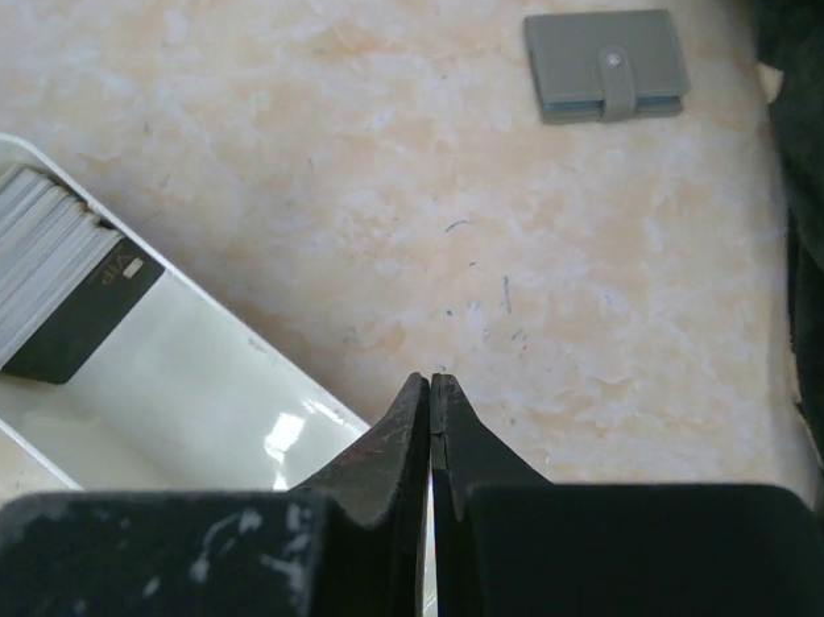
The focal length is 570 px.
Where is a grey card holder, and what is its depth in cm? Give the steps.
Location: (605, 56)
Edge pixels: (531, 70), (682, 62)
Size in the image = √((682 - 531)² + (70 - 62)²) = 151 px
Actual size ≈ 10.7 cm
Depth = focal length · actual size / size in the image = 570 · 10.7 / 151 = 40.4 cm
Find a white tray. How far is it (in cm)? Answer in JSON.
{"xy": [186, 411], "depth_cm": 32.7}
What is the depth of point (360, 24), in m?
0.40
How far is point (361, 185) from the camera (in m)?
0.37
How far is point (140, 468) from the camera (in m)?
0.32
